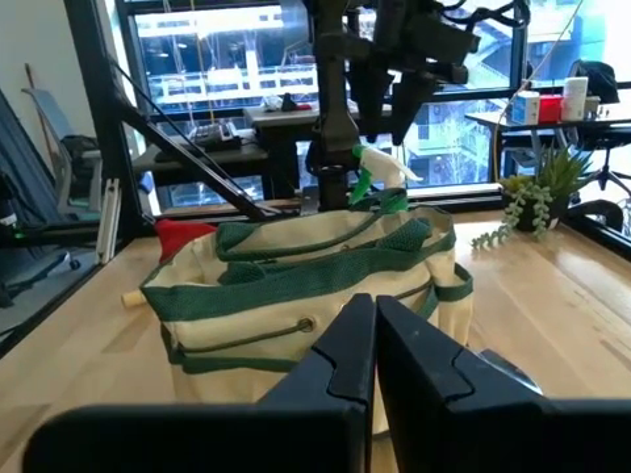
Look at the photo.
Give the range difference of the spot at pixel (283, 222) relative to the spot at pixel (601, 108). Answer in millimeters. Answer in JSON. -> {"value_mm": -2133}
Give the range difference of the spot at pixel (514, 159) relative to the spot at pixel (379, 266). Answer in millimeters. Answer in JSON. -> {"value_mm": 2892}
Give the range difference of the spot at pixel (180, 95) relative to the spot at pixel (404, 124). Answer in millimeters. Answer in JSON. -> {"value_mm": 3041}
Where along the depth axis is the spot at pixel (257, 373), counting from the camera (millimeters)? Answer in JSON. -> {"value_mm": 245}
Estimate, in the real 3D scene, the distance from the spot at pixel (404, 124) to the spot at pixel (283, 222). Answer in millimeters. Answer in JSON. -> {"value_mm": 227}
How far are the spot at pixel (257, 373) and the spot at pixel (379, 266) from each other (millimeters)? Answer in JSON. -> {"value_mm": 95}
